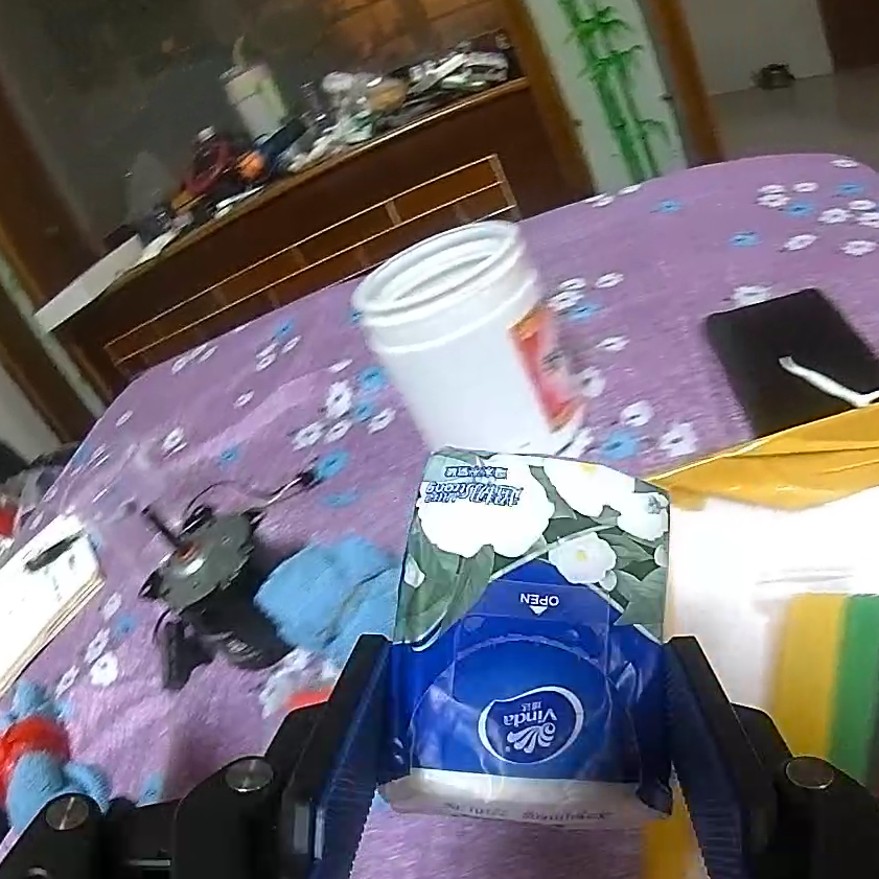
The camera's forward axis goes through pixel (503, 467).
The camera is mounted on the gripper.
Using the camera axes x right, y up, z backward, what are the x, y, z coordinates of the blue tissue pack in millimeters?
=> [1, -30, -111]
